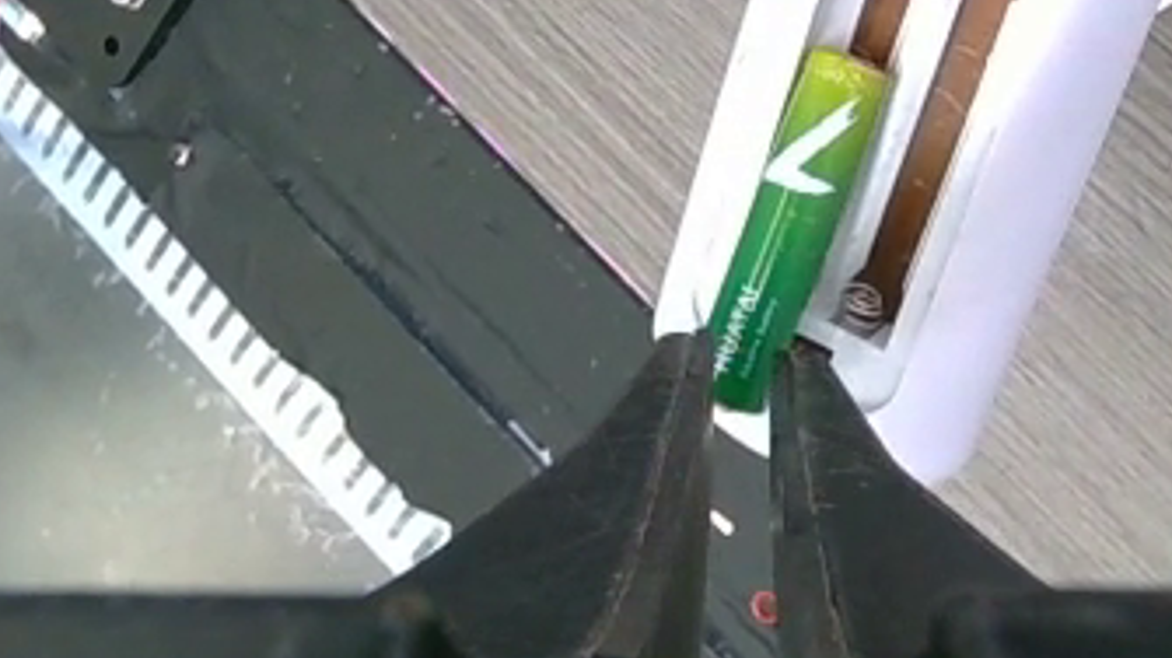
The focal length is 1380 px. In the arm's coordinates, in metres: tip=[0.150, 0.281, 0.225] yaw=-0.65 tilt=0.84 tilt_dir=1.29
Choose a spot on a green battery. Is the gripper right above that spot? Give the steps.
Green battery: pixel (792, 218)
Going straight down, the gripper lands at: (766, 347)
Offset right in the picture: about 0.003 m
Offset up in the picture: about 0.015 m
Picture right, in the arm's axes = (cos(yaw), sin(yaw)) = (cos(-0.65), sin(-0.65)) = (0.796, -0.605)
Picture up, in the arm's axes = (-sin(yaw), cos(yaw)) = (0.605, 0.796)
Move = offset right * picture right + offset up * picture up = 0.003 * (0.796, -0.605) + 0.015 * (0.605, 0.796) = (0.011, 0.010) m
Goal = tip + move = (0.150, 0.281) + (0.011, 0.010) = (0.161, 0.291) m
Distance to move = sqrt(0.011^2 + 0.010^2) = 0.015 m
Lined up (within 0.02 m)? 0.015 < 0.02, so yes
